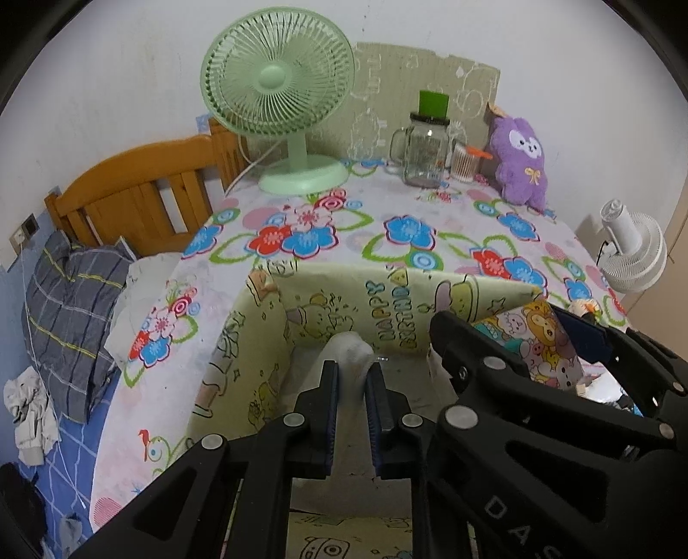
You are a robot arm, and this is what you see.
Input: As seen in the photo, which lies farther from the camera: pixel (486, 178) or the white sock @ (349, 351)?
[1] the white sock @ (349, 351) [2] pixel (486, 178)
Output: 2
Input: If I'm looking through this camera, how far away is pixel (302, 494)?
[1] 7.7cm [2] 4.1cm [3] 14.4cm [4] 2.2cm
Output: 3
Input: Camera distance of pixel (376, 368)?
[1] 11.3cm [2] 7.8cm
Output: 1
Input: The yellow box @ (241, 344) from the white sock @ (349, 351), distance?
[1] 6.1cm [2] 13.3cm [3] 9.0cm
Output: 1
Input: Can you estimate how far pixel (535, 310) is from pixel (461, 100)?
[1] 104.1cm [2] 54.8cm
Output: 2
